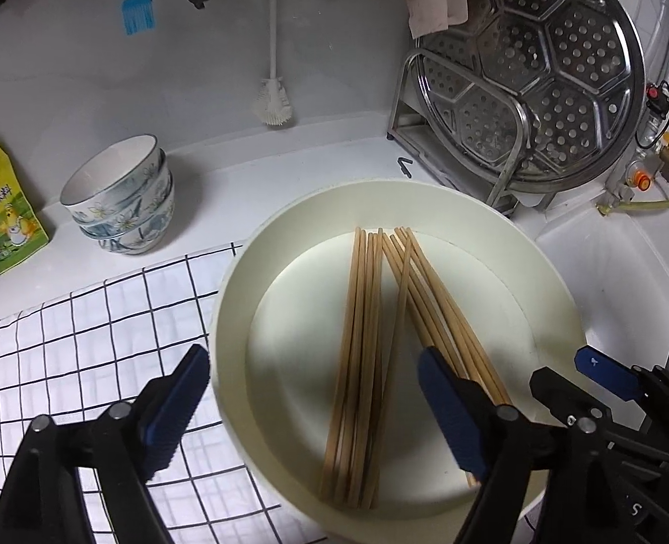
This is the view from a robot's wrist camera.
Query: If I drew a straight line from the spot at <328, 252> to the spot at <74, 412>, how long would it be (millimeters)? Answer in JSON.
Result: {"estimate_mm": 288}
Query: please estimate depth for the spot at <74, 412>
Use millimeters. Answer in JSON.
Result: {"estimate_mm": 183}
Query: the camera and the spot at <414, 491> more than 400 millimetres apart? Answer in JSON.
Result: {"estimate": false}
Query: What's the camera depth reading for the spot at <497, 103> (millimeters)? Answer in JSON.
Result: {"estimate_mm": 272}
Query: Which object has the greater depth, the spot at <172, 347> or the spot at <51, 213>? Answer in JSON.
Result: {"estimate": "spot at <51, 213>"}
